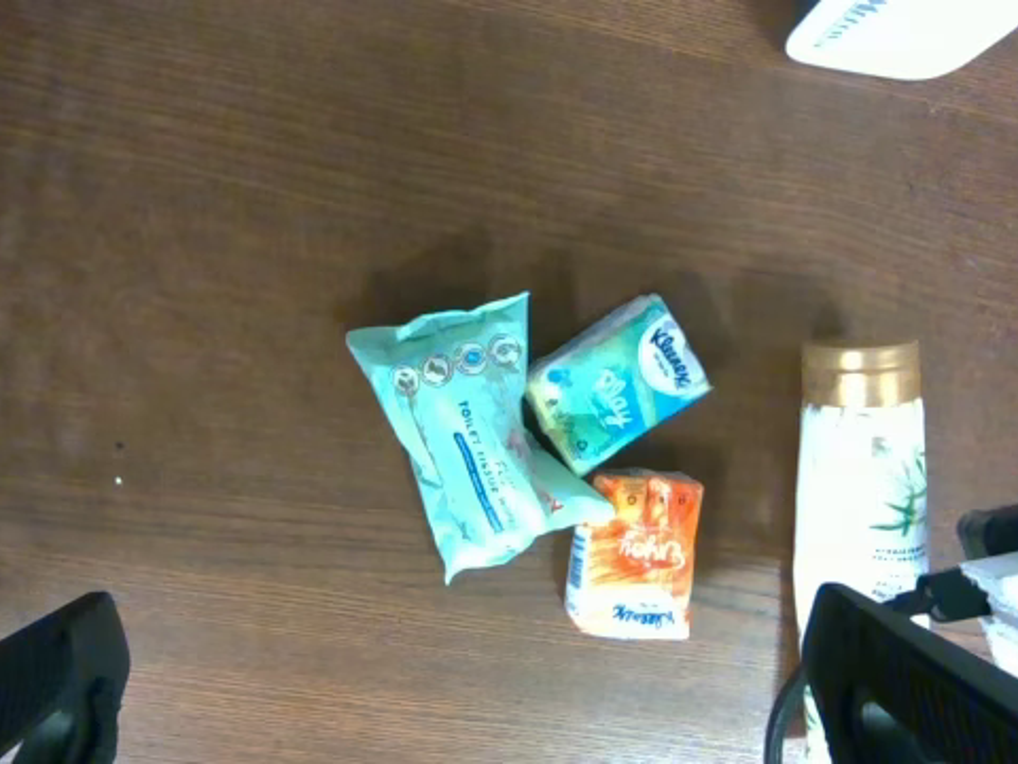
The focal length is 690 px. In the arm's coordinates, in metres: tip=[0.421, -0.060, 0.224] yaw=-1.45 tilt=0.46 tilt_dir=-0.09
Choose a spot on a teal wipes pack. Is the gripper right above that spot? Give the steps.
Teal wipes pack: pixel (442, 363)
Where the gripper would land: (419, 457)
Gap right in the image: about 0.009 m
Gap up in the image: about 0.040 m
Image right, in the arm's axes = (cos(yaw), sin(yaw)) = (cos(-1.45), sin(-1.45)) = (0.121, -0.993)
Image up, in the arm's axes = (-sin(yaw), cos(yaw)) = (0.993, 0.121)
Move = gap right * image right + gap up * image up = 0.009 * (0.121, -0.993) + 0.040 * (0.993, 0.121) = (0.041, -0.004) m
Target = tip + move = (0.421, -0.060) + (0.041, -0.004) = (0.462, -0.064) m
Distance to move = sqrt(0.041^2 + (-0.004)^2) = 0.041 m
Lined up (within 0.02 m)? 0.041 >= 0.02, so no
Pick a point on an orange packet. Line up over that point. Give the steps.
Orange packet: pixel (630, 571)
Where the gripper would land: (419, 457)
Gap right in the image: about 0.095 m
Gap up in the image: about -0.053 m
Image right, in the arm's axes = (cos(yaw), sin(yaw)) = (cos(-1.45), sin(-1.45)) = (0.121, -0.993)
Image up, in the arm's axes = (-sin(yaw), cos(yaw)) = (0.993, 0.121)
Move = gap right * image right + gap up * image up = 0.095 * (0.121, -0.993) + (-0.053) * (0.993, 0.121) = (-0.041, -0.101) m
Target = tip + move = (0.421, -0.060) + (-0.041, -0.101) = (0.380, -0.161) m
Distance to move = sqrt((-0.041)^2 + (-0.101)^2) = 0.109 m
Lined up already (within 0.02 m)? 0.109 >= 0.02, so no
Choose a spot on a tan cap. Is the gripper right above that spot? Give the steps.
Tan cap: pixel (857, 378)
Where the gripper would land: (419, 457)
Gap right in the image: about 0.198 m
Gap up in the image: about 0.035 m
Image right, in the arm's axes = (cos(yaw), sin(yaw)) = (cos(-1.45), sin(-1.45)) = (0.121, -0.993)
Image up, in the arm's axes = (-sin(yaw), cos(yaw)) = (0.993, 0.121)
Move = gap right * image right + gap up * image up = 0.198 * (0.121, -0.993) + 0.035 * (0.993, 0.121) = (0.059, -0.192) m
Target = tip + move = (0.421, -0.060) + (0.059, -0.192) = (0.480, -0.252) m
Distance to move = sqrt(0.059^2 + (-0.192)^2) = 0.201 m
Lined up (within 0.02 m)? 0.201 >= 0.02, so no
